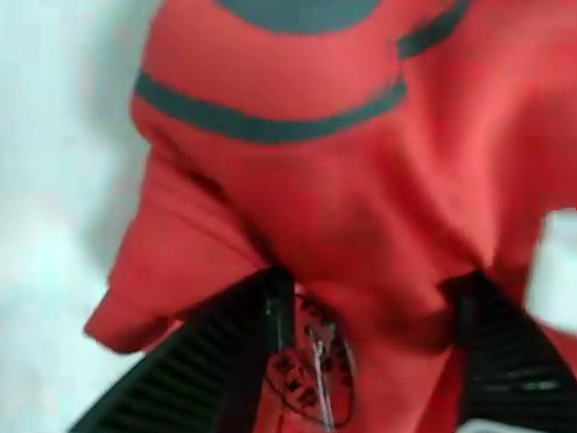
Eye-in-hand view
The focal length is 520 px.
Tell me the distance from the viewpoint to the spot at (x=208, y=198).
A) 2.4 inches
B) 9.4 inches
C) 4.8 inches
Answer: C) 4.8 inches
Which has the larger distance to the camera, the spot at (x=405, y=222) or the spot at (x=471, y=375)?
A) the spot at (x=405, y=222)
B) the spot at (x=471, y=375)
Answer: A) the spot at (x=405, y=222)
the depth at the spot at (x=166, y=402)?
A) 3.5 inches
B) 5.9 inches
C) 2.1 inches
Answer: A) 3.5 inches
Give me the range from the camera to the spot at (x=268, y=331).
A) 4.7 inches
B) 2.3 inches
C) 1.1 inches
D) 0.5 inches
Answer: A) 4.7 inches
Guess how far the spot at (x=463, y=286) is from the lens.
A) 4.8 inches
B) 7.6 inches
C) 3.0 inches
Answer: A) 4.8 inches
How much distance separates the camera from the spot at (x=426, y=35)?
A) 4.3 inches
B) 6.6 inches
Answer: A) 4.3 inches
